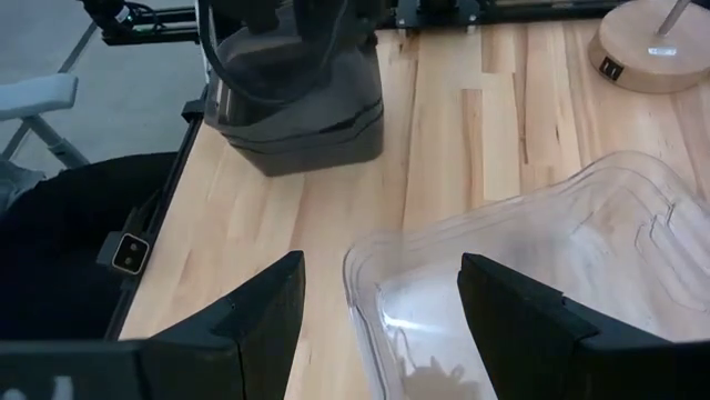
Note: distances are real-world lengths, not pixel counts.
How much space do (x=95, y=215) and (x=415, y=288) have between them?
0.700 metres

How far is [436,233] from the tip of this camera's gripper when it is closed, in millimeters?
336

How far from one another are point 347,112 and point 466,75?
0.235 metres

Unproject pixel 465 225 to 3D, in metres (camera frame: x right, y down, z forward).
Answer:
(0.133, 0.028, 0.432)

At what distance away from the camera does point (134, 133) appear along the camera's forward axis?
1.753 m

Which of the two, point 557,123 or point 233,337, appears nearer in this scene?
point 233,337

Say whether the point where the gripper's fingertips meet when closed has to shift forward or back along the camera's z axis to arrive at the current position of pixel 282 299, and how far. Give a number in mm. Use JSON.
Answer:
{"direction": "back", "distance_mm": 32}

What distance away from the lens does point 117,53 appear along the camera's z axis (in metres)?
2.084

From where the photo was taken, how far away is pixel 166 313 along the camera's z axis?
44.1 cm

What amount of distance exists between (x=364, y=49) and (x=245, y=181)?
248mm

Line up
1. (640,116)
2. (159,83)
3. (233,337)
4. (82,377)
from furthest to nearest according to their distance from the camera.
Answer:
(159,83) → (640,116) → (233,337) → (82,377)

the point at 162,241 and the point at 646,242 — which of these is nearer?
the point at 646,242

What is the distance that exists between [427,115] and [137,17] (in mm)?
553

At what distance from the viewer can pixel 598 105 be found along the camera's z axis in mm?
476

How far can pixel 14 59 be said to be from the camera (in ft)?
7.083

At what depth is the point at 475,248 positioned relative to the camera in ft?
1.370

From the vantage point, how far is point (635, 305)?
361mm

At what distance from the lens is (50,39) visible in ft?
7.237

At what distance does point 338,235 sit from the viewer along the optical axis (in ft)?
1.487

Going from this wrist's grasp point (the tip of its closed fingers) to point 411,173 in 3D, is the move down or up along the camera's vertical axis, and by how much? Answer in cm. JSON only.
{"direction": "up", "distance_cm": 5.5}

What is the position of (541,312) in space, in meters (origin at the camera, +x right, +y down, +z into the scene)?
(0.036, 0.021, 0.068)

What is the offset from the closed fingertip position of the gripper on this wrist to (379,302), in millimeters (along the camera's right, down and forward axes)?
(17, 95, 295)

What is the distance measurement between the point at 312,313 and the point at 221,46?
310 mm

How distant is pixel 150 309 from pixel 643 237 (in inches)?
23.07

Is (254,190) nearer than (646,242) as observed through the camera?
No

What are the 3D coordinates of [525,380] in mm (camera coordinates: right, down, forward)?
(36, 37, 74)

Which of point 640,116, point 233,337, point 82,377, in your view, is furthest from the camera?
point 640,116
